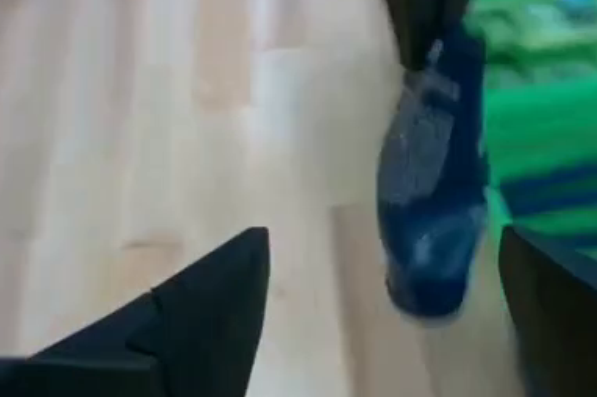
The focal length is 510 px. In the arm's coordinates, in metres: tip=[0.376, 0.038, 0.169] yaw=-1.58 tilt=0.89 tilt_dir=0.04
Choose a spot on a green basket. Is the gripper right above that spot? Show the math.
Green basket: pixel (546, 50)
Going straight down, the gripper lands at: (383, 378)
Gap right in the image ≈ 0.107 m
Gap up in the image ≈ 0.186 m
Image right, in the arm's axes = (cos(yaw), sin(yaw)) = (cos(-1.58), sin(-1.58)) = (-0.009, -1.000)
Image up, in the arm's axes = (-sin(yaw), cos(yaw)) = (1.000, -0.009)
Move = gap right · image right + gap up · image up = 0.107 · (-0.009, -1.000) + 0.186 · (1.000, -0.009) = (0.185, -0.109) m
Goal = tip + move = (0.376, 0.038) + (0.185, -0.109) = (0.561, -0.071) m
Distance to move = √(0.185² + (-0.109)²) = 0.215 m
Lined up (within 0.02 m)? 0.215 ≥ 0.02, so no
